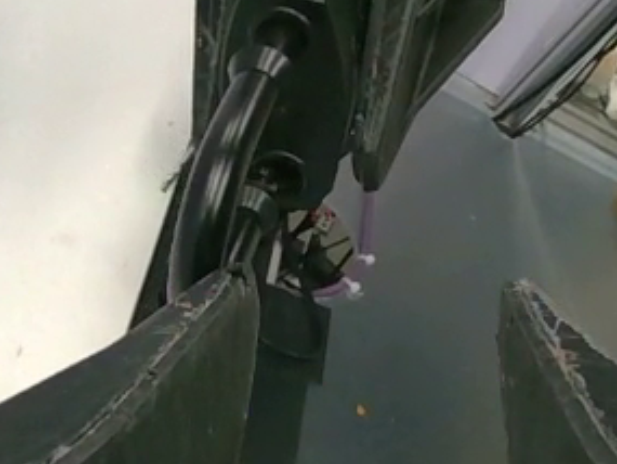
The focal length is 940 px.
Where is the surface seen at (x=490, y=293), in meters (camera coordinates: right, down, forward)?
(0.160, 0.053, 0.809)

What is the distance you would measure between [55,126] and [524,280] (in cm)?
42.5

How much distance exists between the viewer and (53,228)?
64.0 cm

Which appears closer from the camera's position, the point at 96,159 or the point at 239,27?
the point at 239,27

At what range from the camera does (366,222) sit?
2.543 feet

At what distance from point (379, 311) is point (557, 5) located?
1.162ft

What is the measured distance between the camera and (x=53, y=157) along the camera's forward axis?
0.67 metres

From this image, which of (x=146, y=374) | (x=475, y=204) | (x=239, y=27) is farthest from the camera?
(x=475, y=204)

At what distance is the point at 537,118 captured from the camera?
93.5cm

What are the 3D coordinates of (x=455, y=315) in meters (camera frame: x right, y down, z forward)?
(0.125, 0.069, 0.778)

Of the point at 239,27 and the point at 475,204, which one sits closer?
the point at 239,27

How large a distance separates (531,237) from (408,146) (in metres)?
0.15

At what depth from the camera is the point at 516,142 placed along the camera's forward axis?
0.94 meters

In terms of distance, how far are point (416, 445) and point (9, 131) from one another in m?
0.36

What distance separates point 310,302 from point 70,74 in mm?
247

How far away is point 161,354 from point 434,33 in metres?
0.14

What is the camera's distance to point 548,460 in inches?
3.47

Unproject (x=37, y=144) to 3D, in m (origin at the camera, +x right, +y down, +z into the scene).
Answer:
(-0.185, -0.062, 0.669)

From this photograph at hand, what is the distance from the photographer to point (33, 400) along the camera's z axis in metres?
0.10

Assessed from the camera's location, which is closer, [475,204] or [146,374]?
[146,374]

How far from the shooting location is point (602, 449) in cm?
7.7

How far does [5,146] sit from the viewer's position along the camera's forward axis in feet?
2.15

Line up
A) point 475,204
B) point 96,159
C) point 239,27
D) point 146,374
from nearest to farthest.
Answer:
point 146,374, point 239,27, point 96,159, point 475,204
